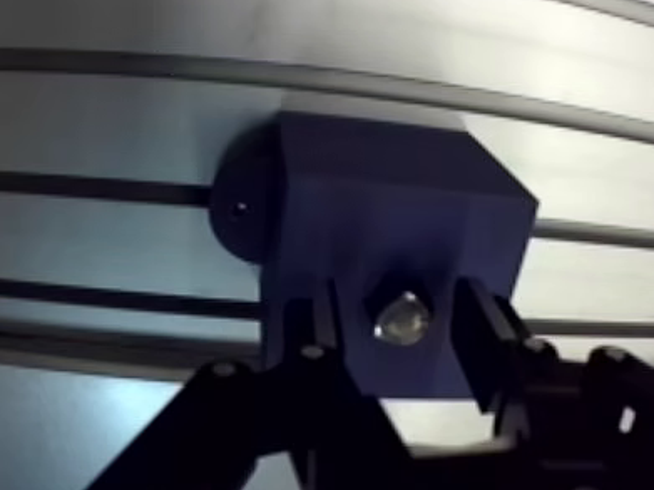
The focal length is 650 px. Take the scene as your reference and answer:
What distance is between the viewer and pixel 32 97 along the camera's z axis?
21.8 cm

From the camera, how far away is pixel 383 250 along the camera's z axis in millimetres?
181

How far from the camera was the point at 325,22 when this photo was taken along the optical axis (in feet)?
0.720

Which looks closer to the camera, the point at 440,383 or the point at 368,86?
the point at 440,383

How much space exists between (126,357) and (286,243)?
12.9cm

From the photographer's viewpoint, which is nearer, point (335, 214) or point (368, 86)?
point (335, 214)

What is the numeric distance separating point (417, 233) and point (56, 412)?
0.626ft

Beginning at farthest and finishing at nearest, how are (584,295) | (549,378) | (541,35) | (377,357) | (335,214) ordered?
(584,295)
(541,35)
(377,357)
(335,214)
(549,378)

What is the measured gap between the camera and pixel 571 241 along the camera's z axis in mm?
272

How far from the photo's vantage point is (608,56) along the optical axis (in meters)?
0.235

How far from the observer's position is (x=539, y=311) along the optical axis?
0.286 metres

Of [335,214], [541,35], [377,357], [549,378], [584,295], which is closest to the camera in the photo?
[549,378]

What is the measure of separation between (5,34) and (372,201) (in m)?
0.148

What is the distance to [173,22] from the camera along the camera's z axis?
21.3 cm

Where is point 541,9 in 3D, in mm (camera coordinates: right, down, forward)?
(83, -89, 224)

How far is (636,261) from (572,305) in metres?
0.038

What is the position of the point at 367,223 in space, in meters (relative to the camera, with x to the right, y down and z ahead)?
(0.011, -0.006, 0.177)

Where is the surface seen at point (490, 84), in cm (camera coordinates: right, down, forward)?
(6.3, -6.1, 23.6)

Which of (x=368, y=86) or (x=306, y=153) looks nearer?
(x=306, y=153)

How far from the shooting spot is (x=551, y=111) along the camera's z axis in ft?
0.822

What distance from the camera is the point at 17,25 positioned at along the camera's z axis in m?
0.205

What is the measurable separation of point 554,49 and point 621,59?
3.2 cm

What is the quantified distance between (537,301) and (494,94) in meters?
0.098
